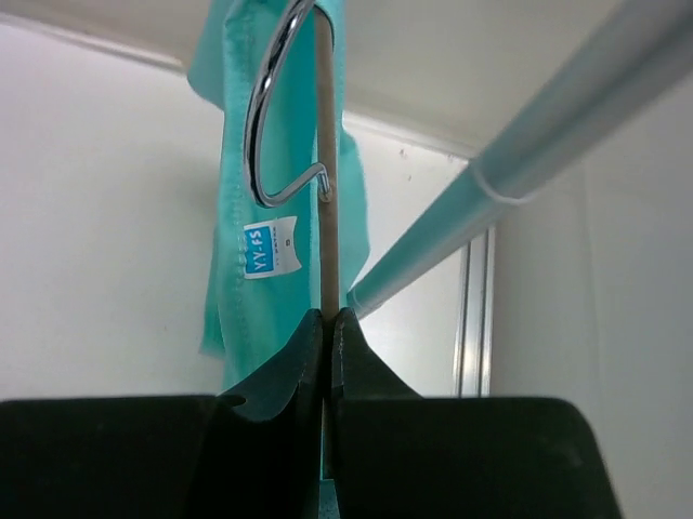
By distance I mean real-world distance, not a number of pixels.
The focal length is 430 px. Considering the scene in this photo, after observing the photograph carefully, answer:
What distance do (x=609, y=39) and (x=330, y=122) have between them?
7.7 cm

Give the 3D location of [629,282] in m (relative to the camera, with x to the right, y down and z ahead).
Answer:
(0.290, 0.021, 0.438)

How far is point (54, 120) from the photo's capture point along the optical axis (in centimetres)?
53.5

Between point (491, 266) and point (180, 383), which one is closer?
point (180, 383)

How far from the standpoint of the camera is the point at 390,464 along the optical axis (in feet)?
0.100

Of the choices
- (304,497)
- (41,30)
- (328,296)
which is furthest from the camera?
(41,30)

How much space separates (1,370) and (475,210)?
1.719 feet

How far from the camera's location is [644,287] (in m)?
0.420

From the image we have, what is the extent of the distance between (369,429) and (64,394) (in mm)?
537

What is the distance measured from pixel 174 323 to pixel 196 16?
1.275ft

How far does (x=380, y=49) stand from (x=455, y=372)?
1.435ft

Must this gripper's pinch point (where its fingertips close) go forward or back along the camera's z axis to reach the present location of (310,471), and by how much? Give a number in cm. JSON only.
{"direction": "back", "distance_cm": 7.5}

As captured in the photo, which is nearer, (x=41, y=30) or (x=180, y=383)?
(x=180, y=383)

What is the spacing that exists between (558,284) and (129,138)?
585 millimetres

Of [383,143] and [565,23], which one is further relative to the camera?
[383,143]

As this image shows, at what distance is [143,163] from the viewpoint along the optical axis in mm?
548

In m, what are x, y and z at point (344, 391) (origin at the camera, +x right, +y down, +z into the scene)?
(-0.001, 0.023, 0.077)

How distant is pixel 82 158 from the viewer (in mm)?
530

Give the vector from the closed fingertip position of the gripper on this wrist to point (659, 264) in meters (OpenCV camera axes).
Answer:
(0.305, -0.017, 0.259)

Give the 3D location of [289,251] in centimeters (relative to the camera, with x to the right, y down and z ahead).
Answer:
(-2.3, -0.4, 16.7)

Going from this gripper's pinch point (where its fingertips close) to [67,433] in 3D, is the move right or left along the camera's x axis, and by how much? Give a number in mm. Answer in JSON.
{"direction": "left", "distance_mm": 16}

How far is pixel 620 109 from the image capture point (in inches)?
3.81

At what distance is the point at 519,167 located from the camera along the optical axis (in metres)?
0.123

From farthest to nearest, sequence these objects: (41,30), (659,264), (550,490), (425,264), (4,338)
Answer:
(41,30) → (4,338) → (659,264) → (425,264) → (550,490)

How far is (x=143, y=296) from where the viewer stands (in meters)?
0.502

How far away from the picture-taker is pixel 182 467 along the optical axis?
31 millimetres

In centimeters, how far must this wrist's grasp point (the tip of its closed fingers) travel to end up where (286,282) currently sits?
3.0
